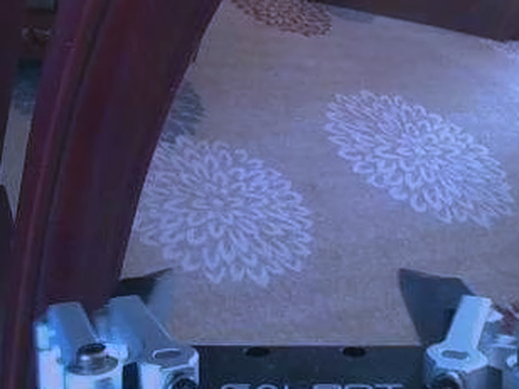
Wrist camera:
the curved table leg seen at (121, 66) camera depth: 33.6 cm.
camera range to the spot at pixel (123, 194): 42.0 cm.
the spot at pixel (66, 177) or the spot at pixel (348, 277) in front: The spot at pixel (66, 177).
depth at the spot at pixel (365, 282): 104.8 cm.
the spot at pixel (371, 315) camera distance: 100.0 cm.
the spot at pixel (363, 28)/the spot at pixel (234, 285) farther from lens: The spot at pixel (363, 28).
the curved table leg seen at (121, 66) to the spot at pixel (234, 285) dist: 64.8 cm.
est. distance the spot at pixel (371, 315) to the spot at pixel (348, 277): 7.4 cm.
